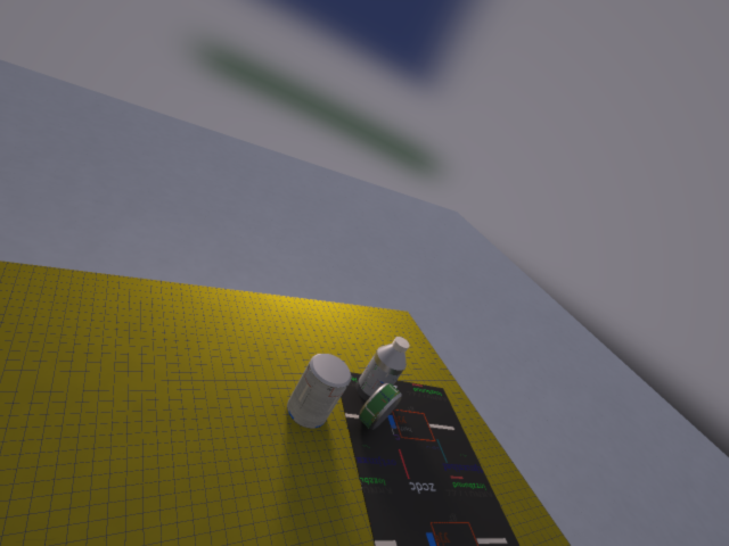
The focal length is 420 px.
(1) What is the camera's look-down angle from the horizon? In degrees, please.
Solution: About 25 deg
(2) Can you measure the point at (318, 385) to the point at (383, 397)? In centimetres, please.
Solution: About 13.3 centimeters
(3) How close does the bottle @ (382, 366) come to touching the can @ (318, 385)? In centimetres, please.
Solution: About 9.3 centimeters
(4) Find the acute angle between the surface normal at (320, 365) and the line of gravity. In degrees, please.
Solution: About 1 deg
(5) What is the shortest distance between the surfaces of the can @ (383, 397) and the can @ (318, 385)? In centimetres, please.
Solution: About 4.9 centimeters
